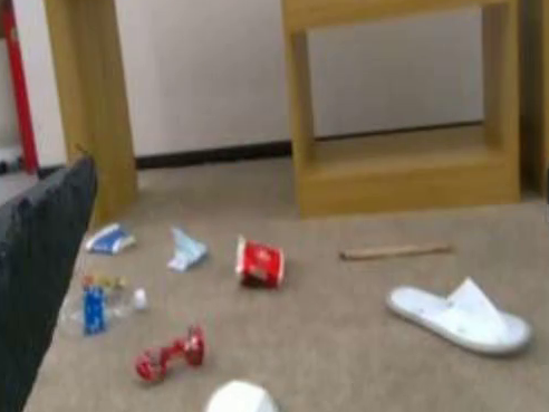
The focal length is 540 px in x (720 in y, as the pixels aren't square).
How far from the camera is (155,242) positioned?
1.505 metres

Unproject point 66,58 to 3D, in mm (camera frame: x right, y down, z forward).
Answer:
(-614, -326, 1569)

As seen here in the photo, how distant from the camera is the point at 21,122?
2.463m

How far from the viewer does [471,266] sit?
1.127 metres

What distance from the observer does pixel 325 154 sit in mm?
1673

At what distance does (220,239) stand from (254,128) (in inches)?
29.27

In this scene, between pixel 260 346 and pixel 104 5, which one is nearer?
pixel 260 346

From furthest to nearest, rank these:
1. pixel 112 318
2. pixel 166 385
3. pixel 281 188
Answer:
pixel 281 188
pixel 112 318
pixel 166 385

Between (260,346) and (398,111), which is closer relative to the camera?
(260,346)

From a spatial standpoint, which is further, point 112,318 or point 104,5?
point 104,5

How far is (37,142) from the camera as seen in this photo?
232.6 cm

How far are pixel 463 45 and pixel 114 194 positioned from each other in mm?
1300

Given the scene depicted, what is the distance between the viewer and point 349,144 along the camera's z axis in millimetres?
1742

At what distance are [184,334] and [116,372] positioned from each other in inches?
5.58

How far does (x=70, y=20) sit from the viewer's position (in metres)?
1.599

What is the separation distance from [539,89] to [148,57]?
1469mm

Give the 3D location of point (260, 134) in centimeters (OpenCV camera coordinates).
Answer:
(-5.6, -21.4, 214.5)

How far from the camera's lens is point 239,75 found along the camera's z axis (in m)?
2.121

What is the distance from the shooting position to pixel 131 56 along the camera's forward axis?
2.194 metres

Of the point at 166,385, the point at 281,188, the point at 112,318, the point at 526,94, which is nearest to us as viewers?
the point at 166,385

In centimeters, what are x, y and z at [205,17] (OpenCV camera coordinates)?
(-27.2, -56.0, 210.9)

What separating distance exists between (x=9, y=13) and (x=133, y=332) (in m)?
1.813

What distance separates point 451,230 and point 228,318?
0.571 metres
